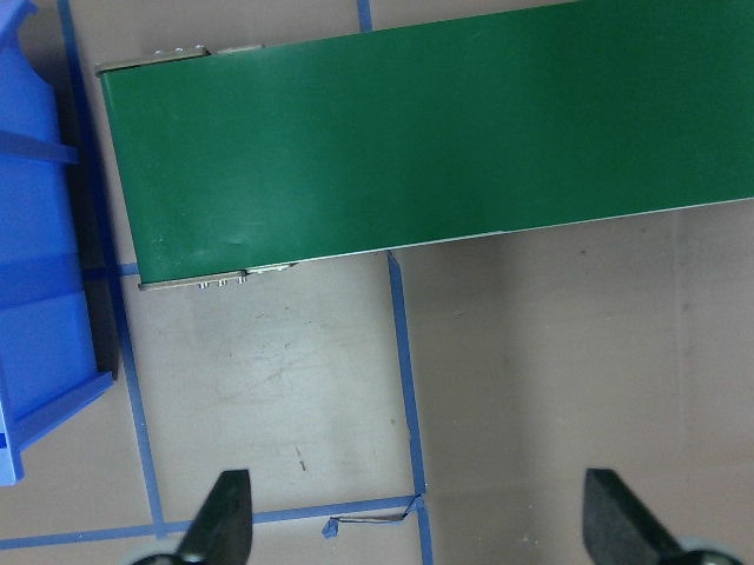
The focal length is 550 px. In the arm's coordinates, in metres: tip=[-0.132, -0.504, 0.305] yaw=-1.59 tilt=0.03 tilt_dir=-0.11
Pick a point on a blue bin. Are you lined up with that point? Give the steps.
Blue bin: at (51, 379)
Going straight down, the gripper lands at: (396, 320)
Offset right in the picture ~ -0.259 m
Offset up in the picture ~ -0.029 m
Picture right, in the arm's axes = (cos(yaw), sin(yaw)) = (cos(-1.59), sin(-1.59)) = (-0.019, -1.000)
Picture up, in the arm's axes = (-sin(yaw), cos(yaw)) = (1.000, -0.019)
Move = offset right * picture right + offset up * picture up = -0.259 * (-0.019, -1.000) + (-0.029) * (1.000, -0.019) = (-0.024, 0.260) m
New position = tip + move = (-0.132, -0.504) + (-0.024, 0.260) = (-0.156, -0.244) m
Distance to move = sqrt((-0.024)**2 + 0.260**2) = 0.261 m
Lined up (within 0.02 m)? 0.261 >= 0.02, so no
